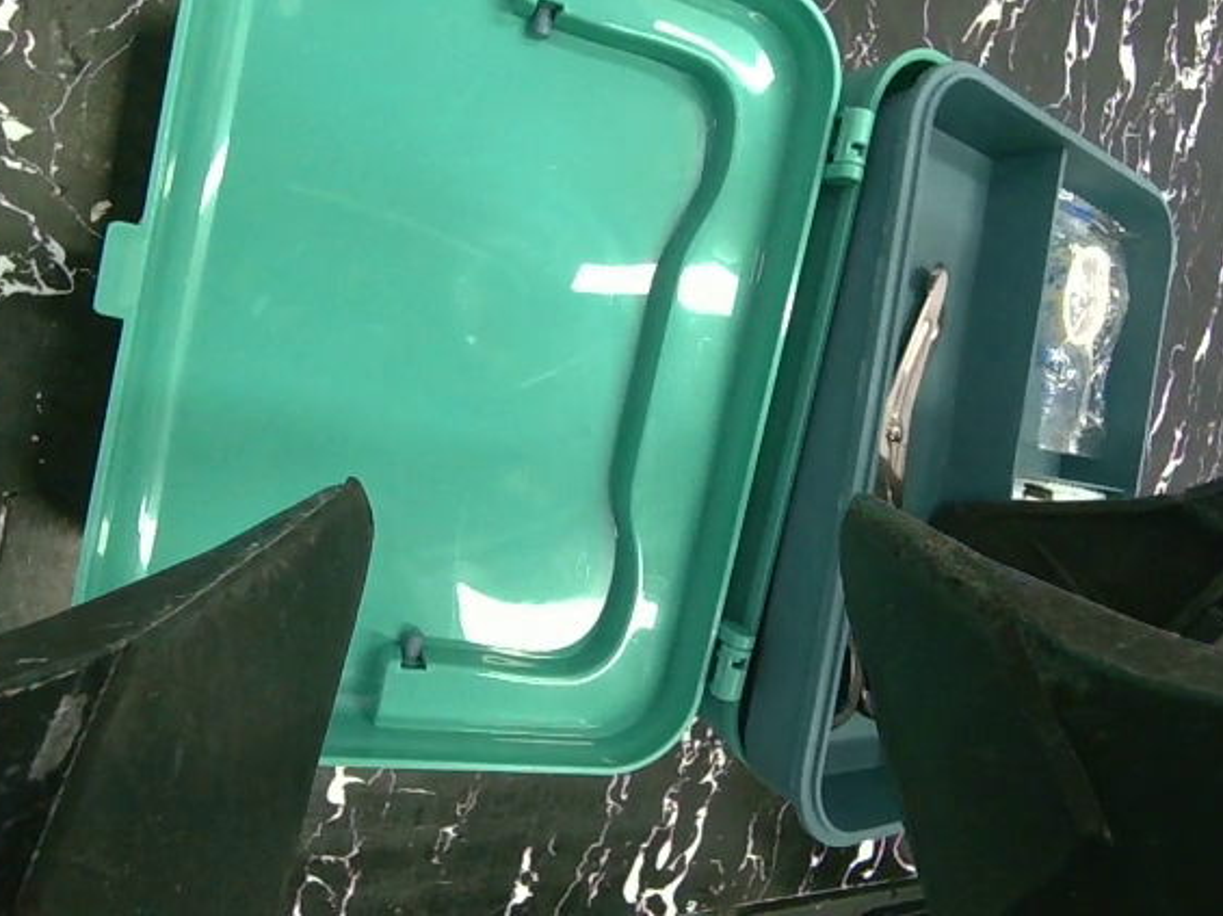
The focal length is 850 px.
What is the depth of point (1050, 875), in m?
0.077
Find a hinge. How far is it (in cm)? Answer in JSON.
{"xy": [853, 124], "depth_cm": 22.5}
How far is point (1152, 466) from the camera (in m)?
0.620
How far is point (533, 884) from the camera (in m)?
0.370
